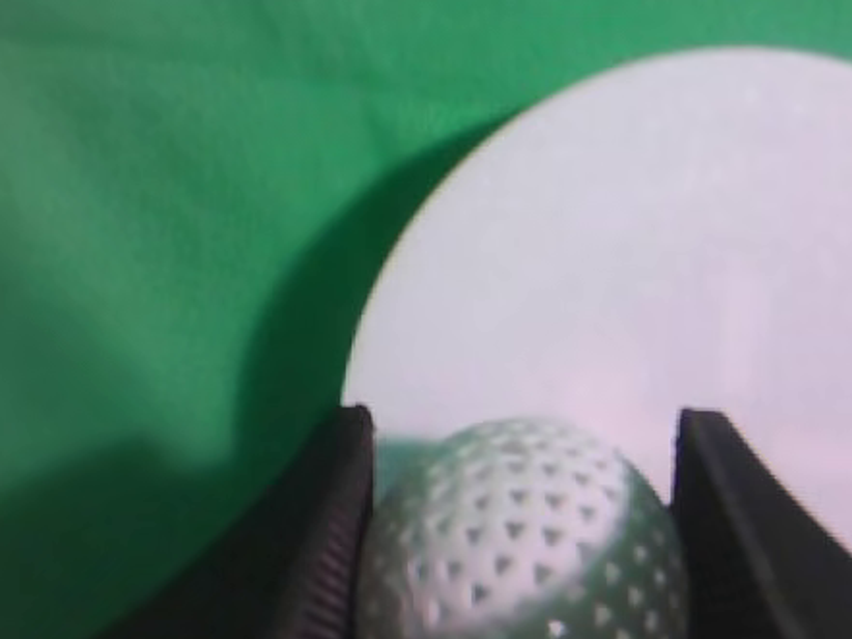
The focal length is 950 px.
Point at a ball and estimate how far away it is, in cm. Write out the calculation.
Pixel: (526, 576)
Endpoints: (362, 575), (684, 575)
Size in the image = 684 - 362 = 322 px
Physical size ≈ 3.5 cm
Depth = focal length × physical size / size in the image = 950 × 3.5 / 322 = 10.3 cm
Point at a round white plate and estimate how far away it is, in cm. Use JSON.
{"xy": [804, 309], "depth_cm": 14.7}
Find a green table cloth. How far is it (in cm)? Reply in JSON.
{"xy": [128, 93], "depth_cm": 16.5}
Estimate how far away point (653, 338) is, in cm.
14.8
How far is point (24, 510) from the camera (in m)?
0.17
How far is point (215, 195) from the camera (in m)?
0.16
